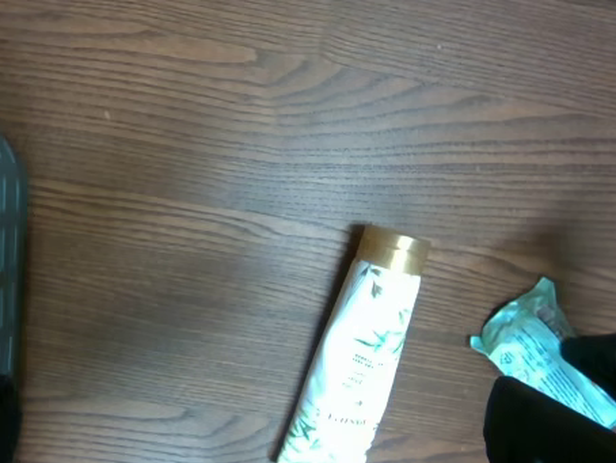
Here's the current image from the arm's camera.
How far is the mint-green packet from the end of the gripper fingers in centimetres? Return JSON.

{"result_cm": 33.7}

